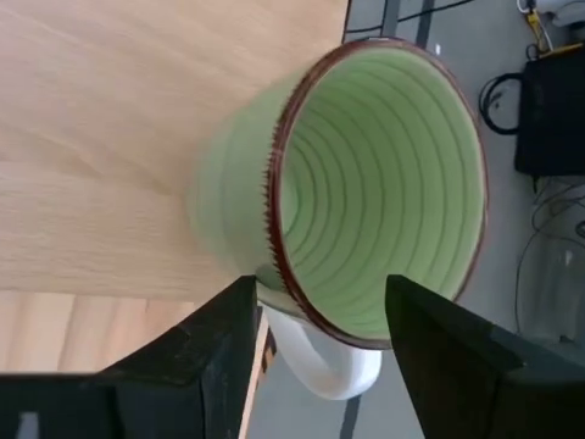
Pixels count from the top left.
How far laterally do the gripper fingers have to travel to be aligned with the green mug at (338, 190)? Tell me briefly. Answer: Something like 11 mm right.
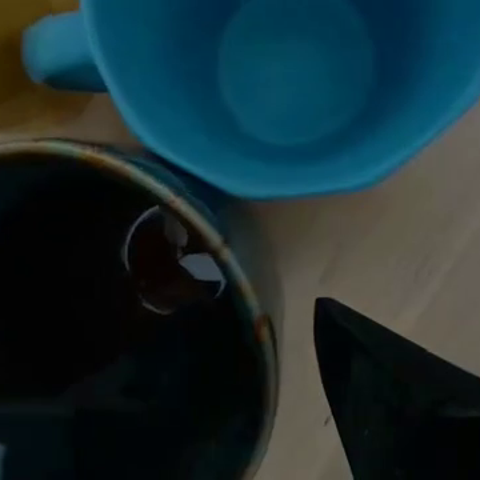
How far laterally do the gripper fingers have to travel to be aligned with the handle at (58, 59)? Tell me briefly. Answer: Something like 54 mm left.
